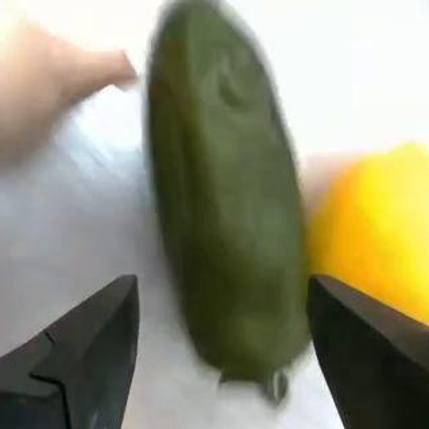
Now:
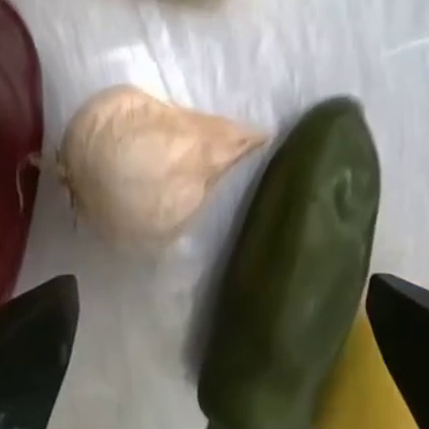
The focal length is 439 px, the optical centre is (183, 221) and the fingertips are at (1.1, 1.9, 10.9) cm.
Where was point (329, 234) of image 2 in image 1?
[234, 134]
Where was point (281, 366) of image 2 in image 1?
[251, 284]
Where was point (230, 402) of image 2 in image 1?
[225, 342]
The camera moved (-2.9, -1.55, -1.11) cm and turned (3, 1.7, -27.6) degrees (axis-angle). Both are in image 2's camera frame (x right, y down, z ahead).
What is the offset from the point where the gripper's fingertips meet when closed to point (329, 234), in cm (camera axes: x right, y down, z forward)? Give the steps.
Same point in image 1: (234, 134)
Lens distortion: small
With the camera's turn undone = (234, 134) rotated by (-3, -1.7, 27.6) degrees = (250, 187)
Disparity in x = 250 - 329 = -79 px
Pixels from centre = 250 - 183 = 67 px
Depth = (focal length * move right - pixels from centre * move ahead) / disparity = (439 * (-2.9) - 67 * (-1.11)) / (-79) = (-1273.1 - (-74.37)) / (-79) = -1198.73 / (-79) = 15.2 cm
Right of the camera = (x - centre x) * depth / focal length = (329 - 183) * 15.2 / 439 = 5.1 cm
Down from the camera = (y - centre y) * depth / focal length = (234 - 221) * 15.2 / 439 = 0.5 cm
Offset = (right, down, depth) - fingertips = (5.1, 0.5, 15.2) - (1.1, 1.9, 10.9) = (4.0, -1.4, 4.3) cm
Is that point where the fingertips would close? no
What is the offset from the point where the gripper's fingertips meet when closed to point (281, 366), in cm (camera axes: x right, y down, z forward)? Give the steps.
Same point in image 1: (251, 284)
Lens distortion: small
With the camera's turn undone = (251, 284) rotated by (-3, -1.7, 27.6) degrees = (196, 328)
Disparity in x = 196 - 281 = -85 px
Pixels from centre = 196 - 183 = 13 px
Depth = (focal length * move right - pixels from centre * move ahead) / disparity = (439 * (-2.9) - 13 * (-1.11)) / (-85) = (-1273.1 - (-14.43)) / (-85) = -1258.67 / (-85) = 14.8 cm
Right of the camera = (x - centre x) * depth / focal length = (281 - 183) * 14.8 / 439 = 3.3 cm
Down from the camera = (y - centre y) * depth / focal length = (366 - 221) * 14.8 / 439 = 4.9 cm
Offset = (right, down, depth) - fingertips = (3.3, 4.9, 14.8) - (1.1, 1.9, 10.9) = (2.2, 3.0, 3.9) cm
Is that point where the fingertips would close? no
